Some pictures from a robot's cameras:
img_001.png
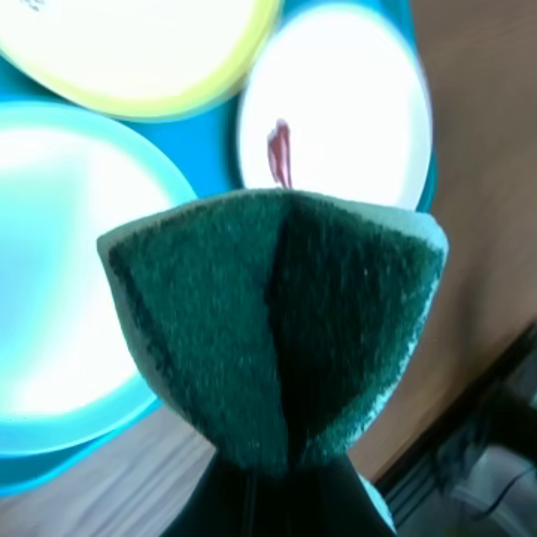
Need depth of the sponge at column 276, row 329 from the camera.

0.073 metres.

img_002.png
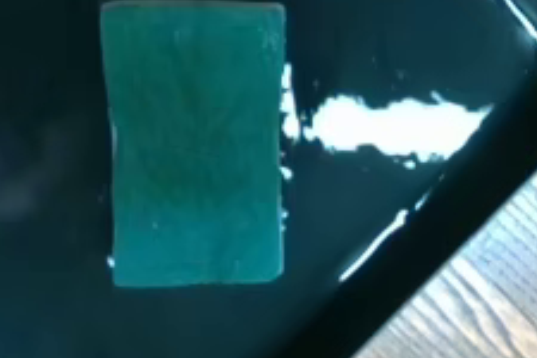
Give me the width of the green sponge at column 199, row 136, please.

0.052 metres.

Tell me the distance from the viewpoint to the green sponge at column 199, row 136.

0.244 metres.

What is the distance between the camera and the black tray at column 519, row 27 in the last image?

0.289 metres.

